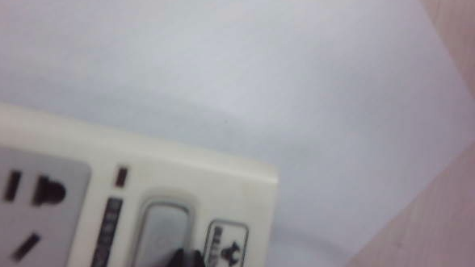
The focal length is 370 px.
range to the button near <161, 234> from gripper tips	1 centimetre
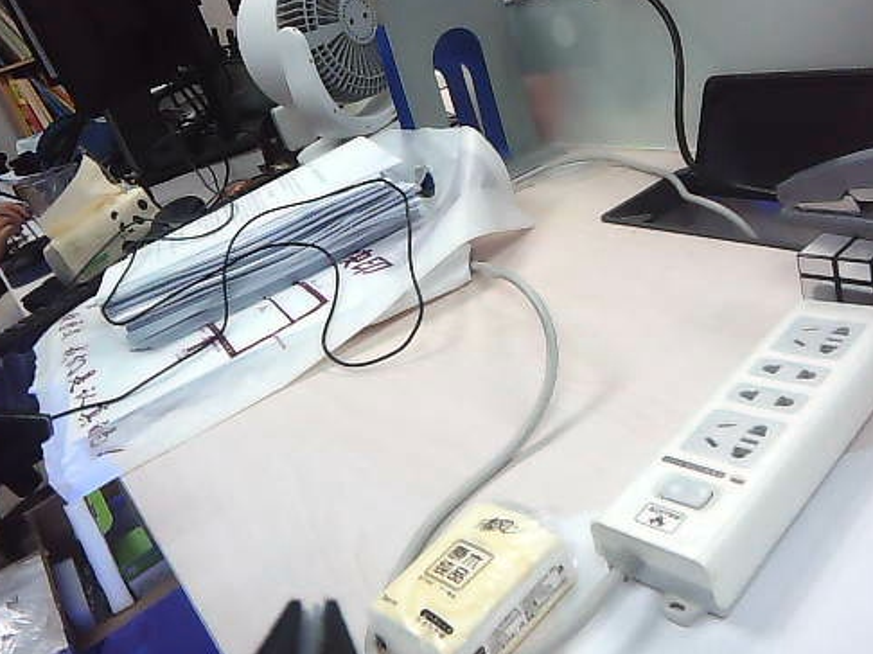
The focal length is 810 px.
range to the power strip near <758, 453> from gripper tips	31 centimetres
